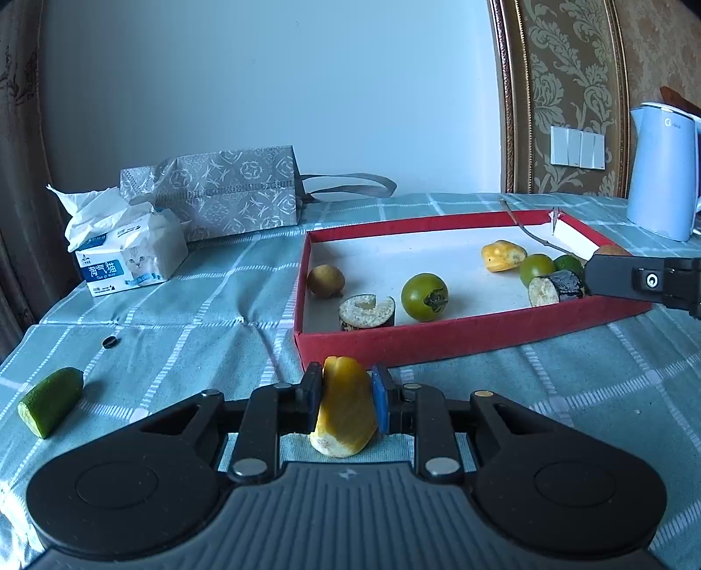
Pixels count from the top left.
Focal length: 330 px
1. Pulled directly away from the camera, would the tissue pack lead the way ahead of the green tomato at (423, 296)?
yes
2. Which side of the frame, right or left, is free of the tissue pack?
right
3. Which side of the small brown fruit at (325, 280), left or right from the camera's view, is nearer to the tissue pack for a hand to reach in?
left
